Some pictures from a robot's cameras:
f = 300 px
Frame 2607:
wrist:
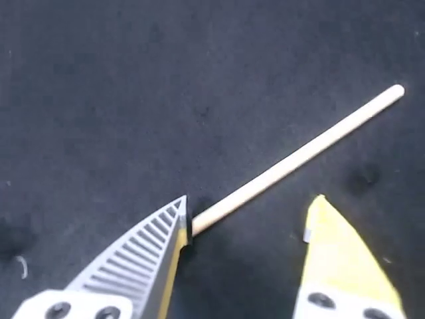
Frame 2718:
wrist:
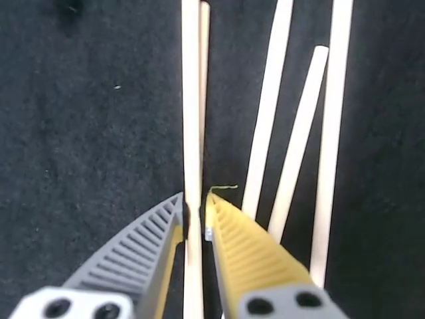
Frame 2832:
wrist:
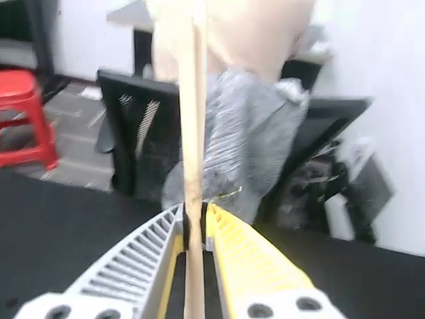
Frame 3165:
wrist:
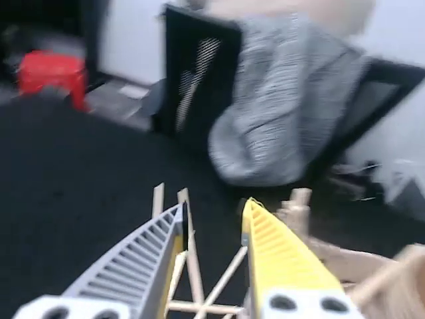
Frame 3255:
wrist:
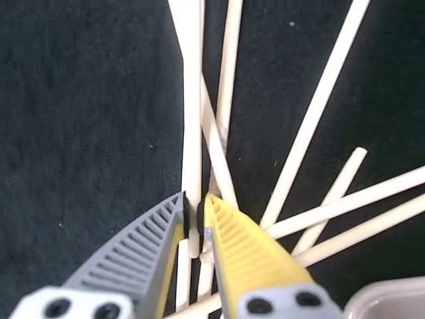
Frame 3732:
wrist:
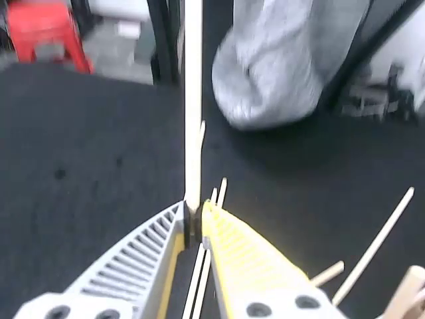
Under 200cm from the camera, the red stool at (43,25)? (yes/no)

Yes.

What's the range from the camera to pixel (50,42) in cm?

128.9

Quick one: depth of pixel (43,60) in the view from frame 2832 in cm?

177.6

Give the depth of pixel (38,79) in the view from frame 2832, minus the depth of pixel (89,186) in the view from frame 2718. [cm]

167.4

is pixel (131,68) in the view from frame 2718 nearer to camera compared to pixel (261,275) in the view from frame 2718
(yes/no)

No.

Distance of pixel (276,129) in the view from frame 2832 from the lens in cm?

45.0

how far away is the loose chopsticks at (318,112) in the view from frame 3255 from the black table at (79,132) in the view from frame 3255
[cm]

10.3

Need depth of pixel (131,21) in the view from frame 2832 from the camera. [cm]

97.2

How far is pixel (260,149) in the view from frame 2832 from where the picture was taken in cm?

46.5

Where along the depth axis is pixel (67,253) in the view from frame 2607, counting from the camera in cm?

14.8

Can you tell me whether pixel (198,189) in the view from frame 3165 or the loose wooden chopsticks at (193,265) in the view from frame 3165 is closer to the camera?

loose wooden chopsticks at (193,265) in the view from frame 3165

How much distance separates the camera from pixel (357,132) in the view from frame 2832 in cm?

145.4

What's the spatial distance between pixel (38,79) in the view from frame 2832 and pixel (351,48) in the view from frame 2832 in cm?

175.0

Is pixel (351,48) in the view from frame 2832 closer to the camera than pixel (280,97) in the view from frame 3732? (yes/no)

No.

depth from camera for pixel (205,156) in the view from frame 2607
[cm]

15.0

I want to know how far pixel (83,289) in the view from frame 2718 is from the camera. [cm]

8.0

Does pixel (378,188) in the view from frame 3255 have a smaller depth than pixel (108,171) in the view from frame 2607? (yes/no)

Yes.

